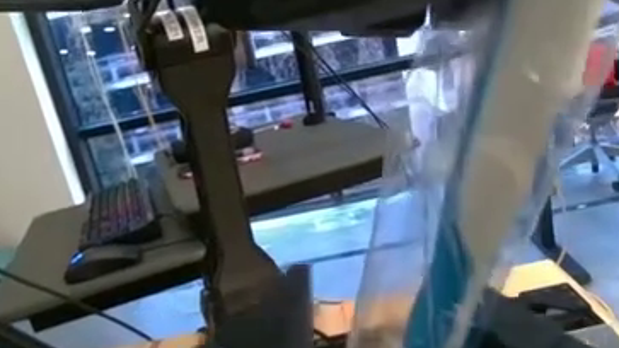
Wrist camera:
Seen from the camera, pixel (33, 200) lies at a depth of 11.6 feet.
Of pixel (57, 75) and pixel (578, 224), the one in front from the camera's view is pixel (578, 224).
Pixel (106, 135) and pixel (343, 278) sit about 6.2 feet from each other.
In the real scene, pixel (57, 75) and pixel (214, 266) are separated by 11.3 feet, point to point.
